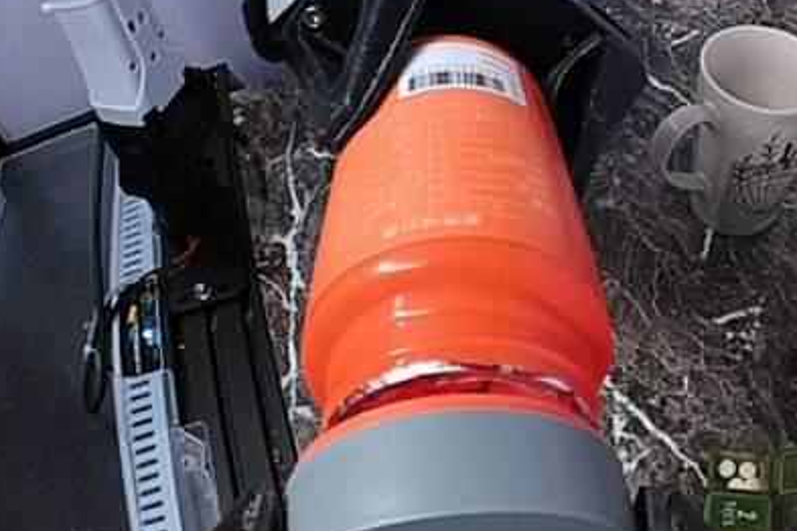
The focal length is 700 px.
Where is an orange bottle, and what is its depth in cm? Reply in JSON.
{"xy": [461, 473], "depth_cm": 7.5}
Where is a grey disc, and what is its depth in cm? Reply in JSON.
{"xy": [465, 529], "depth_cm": 7.2}
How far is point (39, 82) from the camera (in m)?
0.654
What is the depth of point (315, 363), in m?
0.109
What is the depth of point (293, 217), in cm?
56.7
